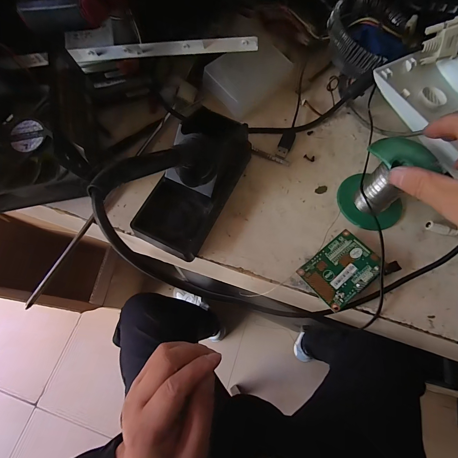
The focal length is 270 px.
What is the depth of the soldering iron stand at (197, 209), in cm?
27.4
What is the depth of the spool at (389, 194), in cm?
27.7
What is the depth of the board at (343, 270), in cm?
26.8
